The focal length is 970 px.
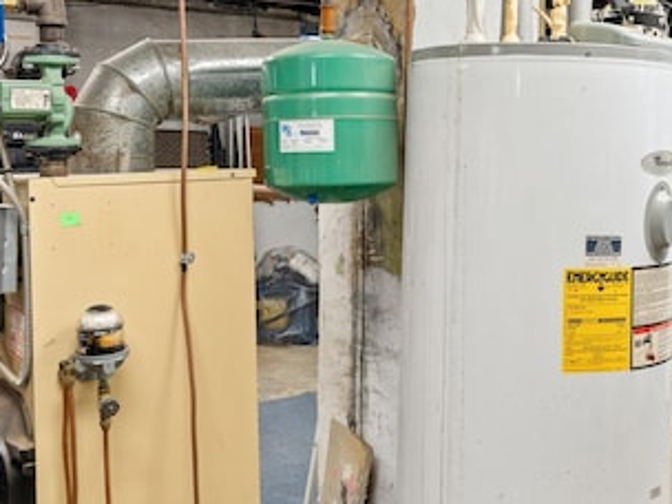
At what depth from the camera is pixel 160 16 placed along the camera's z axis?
625cm

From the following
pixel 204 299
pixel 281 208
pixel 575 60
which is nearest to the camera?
pixel 575 60

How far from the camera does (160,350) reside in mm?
2152

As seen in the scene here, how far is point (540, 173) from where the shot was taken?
1.89 m

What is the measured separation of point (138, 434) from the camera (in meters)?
2.14

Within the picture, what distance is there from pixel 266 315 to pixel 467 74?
4.42 metres

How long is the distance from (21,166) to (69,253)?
3369 millimetres

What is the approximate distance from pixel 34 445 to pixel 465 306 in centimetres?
93

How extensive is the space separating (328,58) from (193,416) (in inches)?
33.2

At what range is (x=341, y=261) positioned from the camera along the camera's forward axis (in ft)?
9.31

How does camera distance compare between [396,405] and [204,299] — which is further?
[396,405]

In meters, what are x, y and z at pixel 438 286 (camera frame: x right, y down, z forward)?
(0.22, 0.07, 2.01)

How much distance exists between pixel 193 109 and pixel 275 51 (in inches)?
10.3

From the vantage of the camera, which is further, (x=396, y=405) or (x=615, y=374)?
(x=396, y=405)

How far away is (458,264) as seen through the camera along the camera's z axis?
197cm

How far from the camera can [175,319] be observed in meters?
2.16

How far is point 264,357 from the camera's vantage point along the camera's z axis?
588cm

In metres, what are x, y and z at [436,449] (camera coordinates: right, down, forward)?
(0.21, 0.42, 2.04)

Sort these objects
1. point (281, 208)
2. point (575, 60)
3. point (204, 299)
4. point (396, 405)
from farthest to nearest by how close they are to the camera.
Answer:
point (281, 208) > point (396, 405) > point (204, 299) > point (575, 60)

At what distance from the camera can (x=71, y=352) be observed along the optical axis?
203 cm

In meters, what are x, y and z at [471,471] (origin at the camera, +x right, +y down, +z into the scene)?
(0.28, 0.45, 1.97)

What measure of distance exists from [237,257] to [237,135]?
385 centimetres

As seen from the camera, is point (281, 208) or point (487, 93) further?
point (281, 208)
